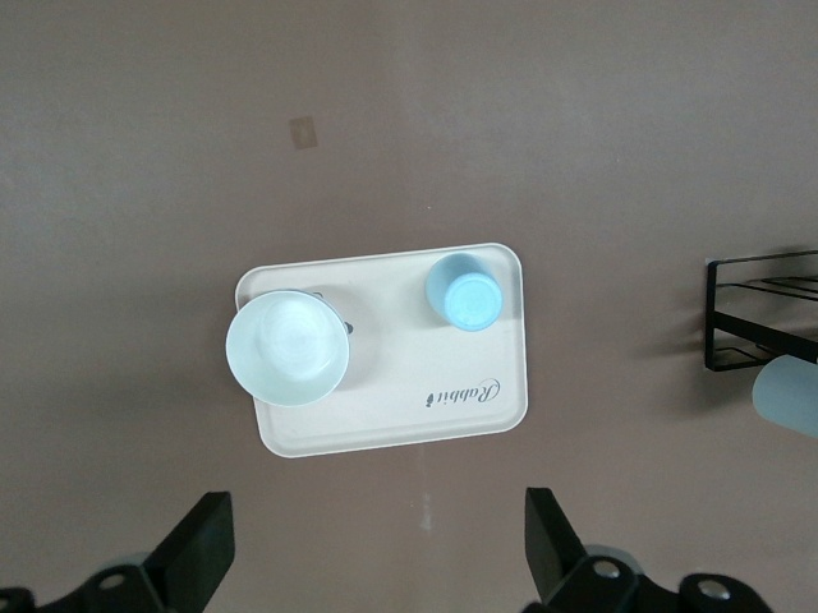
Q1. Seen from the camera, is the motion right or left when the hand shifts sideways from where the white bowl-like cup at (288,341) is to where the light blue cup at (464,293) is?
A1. Right.

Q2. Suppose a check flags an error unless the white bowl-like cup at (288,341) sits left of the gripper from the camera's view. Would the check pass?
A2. Yes.

